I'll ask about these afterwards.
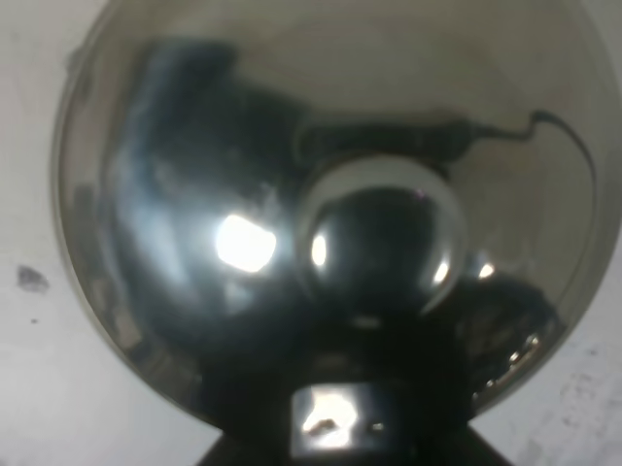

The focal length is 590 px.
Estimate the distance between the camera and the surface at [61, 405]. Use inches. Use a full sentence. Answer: The surface at [61, 405] lies at roughly 8.3 inches from the camera.
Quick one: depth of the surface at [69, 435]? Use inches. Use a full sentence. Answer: The z-distance from the camera to the surface at [69, 435] is 8.4 inches.
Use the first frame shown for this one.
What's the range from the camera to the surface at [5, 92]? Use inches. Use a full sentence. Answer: In camera coordinates, the surface at [5, 92] has a depth of 7.2 inches.
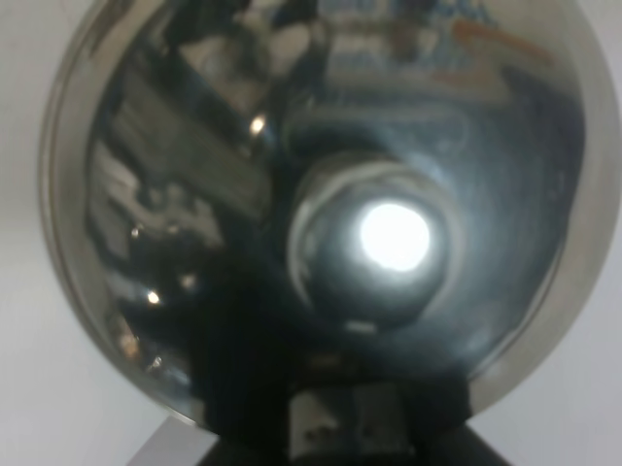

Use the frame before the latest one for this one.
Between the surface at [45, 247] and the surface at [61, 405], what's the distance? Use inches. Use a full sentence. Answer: The real-world distance between the surface at [45, 247] and the surface at [61, 405] is approximately 2.3 inches.
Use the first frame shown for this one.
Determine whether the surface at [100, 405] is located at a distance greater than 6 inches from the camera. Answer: Yes.
